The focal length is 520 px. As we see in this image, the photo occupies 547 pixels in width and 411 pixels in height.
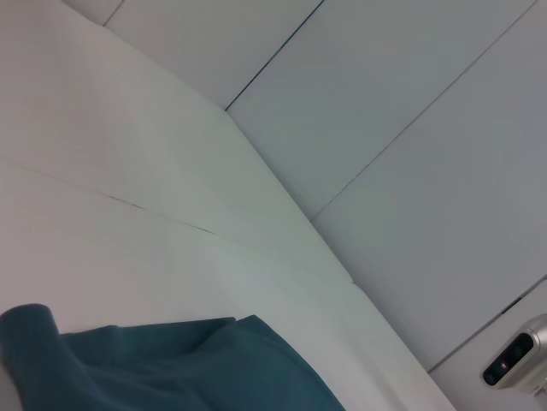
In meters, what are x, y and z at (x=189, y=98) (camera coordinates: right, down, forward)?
(-0.169, -0.238, 1.125)

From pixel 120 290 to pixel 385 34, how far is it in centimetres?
93.9

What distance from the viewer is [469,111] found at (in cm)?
102.0

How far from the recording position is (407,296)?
1.00 m

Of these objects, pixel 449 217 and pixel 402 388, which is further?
pixel 449 217

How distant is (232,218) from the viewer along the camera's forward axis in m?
0.76

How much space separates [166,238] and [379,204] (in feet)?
2.07

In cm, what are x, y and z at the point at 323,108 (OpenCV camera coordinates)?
(12.8, -23.2, 119.7)

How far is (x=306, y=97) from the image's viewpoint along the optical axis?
4.023 feet

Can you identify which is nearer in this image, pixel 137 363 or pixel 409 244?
pixel 137 363

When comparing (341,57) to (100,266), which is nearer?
(100,266)

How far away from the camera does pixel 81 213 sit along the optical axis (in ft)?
1.50

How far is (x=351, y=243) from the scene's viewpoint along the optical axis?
1.09 metres

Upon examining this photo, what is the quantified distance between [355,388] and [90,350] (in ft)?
1.25

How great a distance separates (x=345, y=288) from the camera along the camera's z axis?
3.062 ft

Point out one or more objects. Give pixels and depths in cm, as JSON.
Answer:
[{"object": "shirt", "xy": [172, 369], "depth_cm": 35.9}]

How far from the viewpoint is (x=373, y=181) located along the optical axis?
109.3 centimetres

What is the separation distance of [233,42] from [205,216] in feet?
2.15
